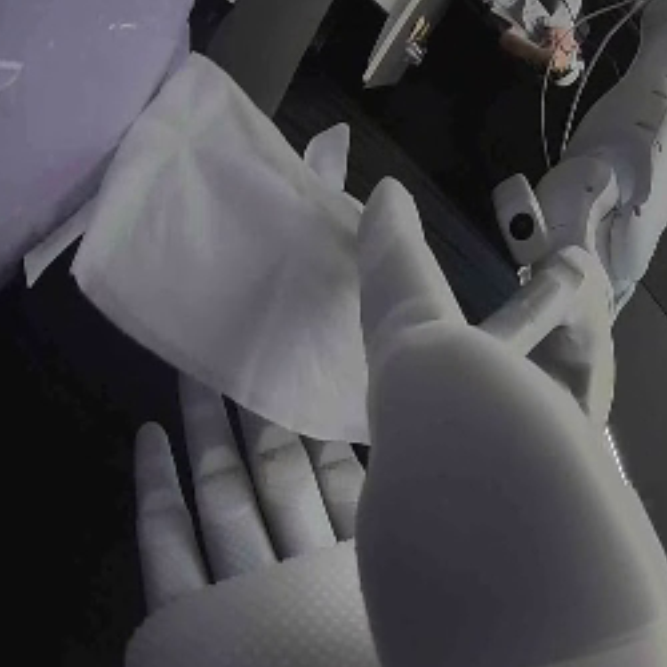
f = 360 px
sensor-to-point at (393,116) distance - 2.32 metres
sensor-to-point at (630,449) distance - 1.24 metres
sensor-to-point at (468,100) distance - 2.18 metres
sensor-to-point at (652,329) distance - 1.40 metres
